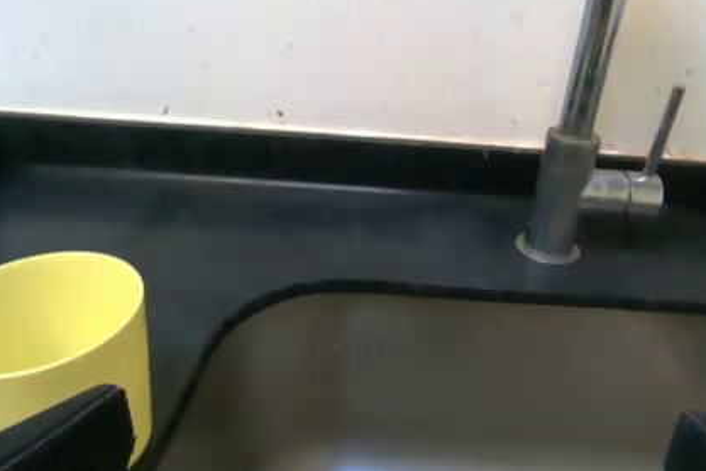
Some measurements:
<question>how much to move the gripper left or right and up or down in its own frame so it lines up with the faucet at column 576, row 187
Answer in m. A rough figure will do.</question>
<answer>right 0.12, then down 0.08</answer>
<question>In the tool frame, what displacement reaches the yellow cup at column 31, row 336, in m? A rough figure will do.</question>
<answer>left 0.17, then down 0.08, then forward 0.12</answer>
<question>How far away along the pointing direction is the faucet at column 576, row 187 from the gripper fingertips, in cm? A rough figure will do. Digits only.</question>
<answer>29</answer>
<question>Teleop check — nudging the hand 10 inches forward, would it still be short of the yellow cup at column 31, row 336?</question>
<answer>no</answer>
